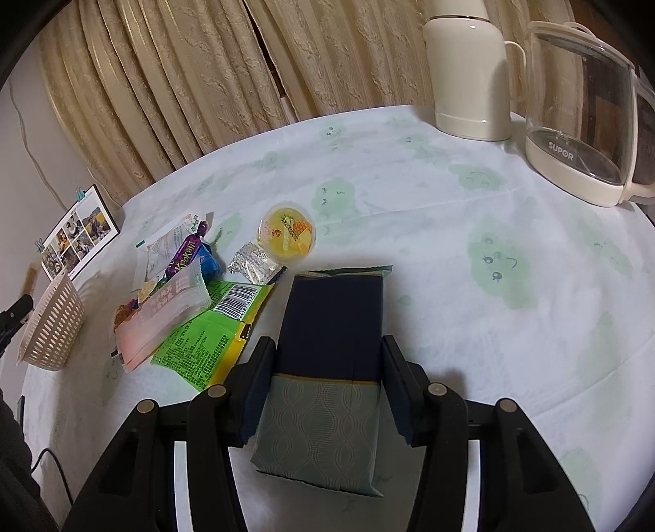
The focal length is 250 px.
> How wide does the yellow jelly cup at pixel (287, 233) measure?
4.4 cm
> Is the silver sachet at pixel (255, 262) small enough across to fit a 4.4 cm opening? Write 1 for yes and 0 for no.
1
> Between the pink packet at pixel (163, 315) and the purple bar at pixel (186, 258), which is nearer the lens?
The pink packet
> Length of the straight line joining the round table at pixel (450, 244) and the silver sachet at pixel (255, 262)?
14.5 cm
